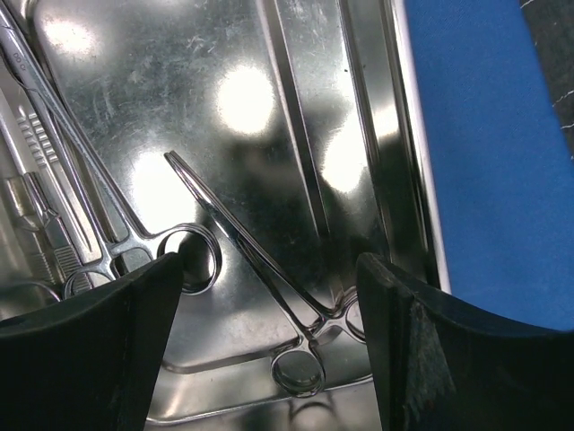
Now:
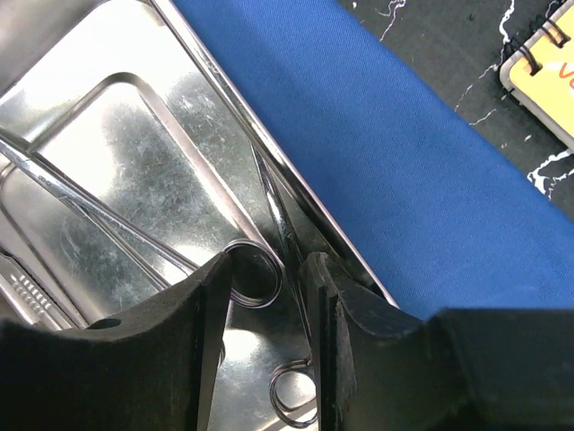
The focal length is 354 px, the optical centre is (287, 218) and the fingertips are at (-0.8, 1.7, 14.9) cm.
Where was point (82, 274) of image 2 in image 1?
[107, 141]
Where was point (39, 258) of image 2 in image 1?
[60, 100]
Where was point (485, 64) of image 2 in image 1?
out of view
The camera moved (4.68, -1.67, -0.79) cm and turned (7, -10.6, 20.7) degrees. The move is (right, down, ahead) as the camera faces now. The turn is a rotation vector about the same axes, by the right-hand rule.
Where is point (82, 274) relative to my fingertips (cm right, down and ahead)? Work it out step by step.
In image 1: (107, 141)
Lens distortion: small
With the camera's turn undone = (107, 141) rotated by (-7, 10.6, -20.7) degrees = (177, 240)
Parallax in x = 177 − 82 = 95 px
Pixels from centre = 177 − 287 = -110 px
Depth = (focal length × move right − pixels from centre × move ahead) ÷ parallax = (354 × 4.68 − (-110) × (-0.79)) ÷ 95 = (1656.72 − 86.9) ÷ 95 = 1569.82 ÷ 95 = 16.5 cm
Right of the camera = (x − centre x) × depth ÷ focal length = (82 − 287) × 16.5 ÷ 354 = -9.6 cm
Down from the camera = (y − centre y) × depth ÷ focal length = (274 − 218) × 16.5 ÷ 354 = 2.6 cm
From the fingertips = (right, down, depth) − fingertips = (-9.6, 2.6, 16.5) − (-0.8, 1.7, 14.9) = (-8.8, 0.9, 1.6) cm
Between the fingers? no
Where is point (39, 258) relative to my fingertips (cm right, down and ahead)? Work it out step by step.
In image 1: (60, 100)
Lens distortion: small
With the camera's turn undone = (60, 100) rotated by (-7, 10.6, -20.7) degrees = (130, 221)
Parallax in x = 130 − 39 = 91 px
Pixels from centre = 130 − 287 = -157 px
Depth = (focal length × move right − pixels from centre × move ahead) ÷ parallax = (354 × 4.68 − (-157) × (-0.79)) ÷ 91 = (1656.72 − 124.03) ÷ 91 = 1532.69 ÷ 91 = 16.8 cm
Right of the camera ≈ -11.9 cm
Down from the camera ≈ 1.9 cm
From the fingertips = (right, down, depth) − fingertips = (-11.9, 1.9, 16.8) − (-0.8, 1.7, 14.9) = (-11.1, 0.2, 1.9) cm
Between the fingers? no
